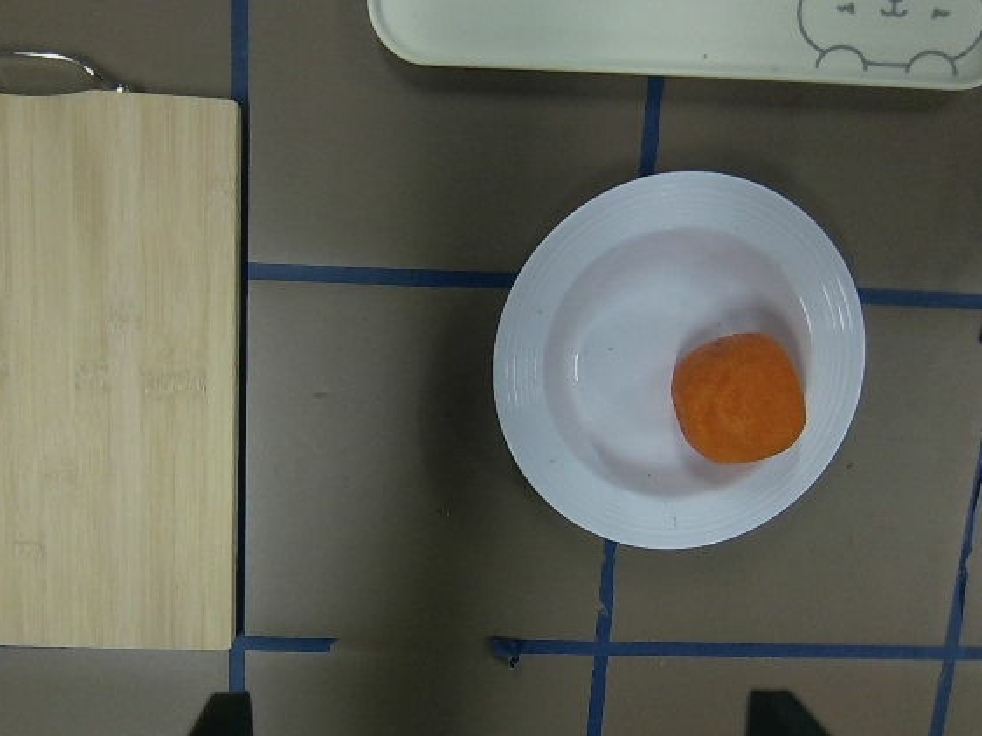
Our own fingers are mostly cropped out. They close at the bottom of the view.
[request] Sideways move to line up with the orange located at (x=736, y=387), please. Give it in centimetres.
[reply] right 15.6 cm
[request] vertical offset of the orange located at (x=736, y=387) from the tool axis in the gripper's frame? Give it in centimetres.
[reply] up 4.3 cm
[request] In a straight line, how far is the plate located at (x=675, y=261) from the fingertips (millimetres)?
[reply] 379 mm
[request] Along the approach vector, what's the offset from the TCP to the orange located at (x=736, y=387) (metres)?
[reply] 0.297 m
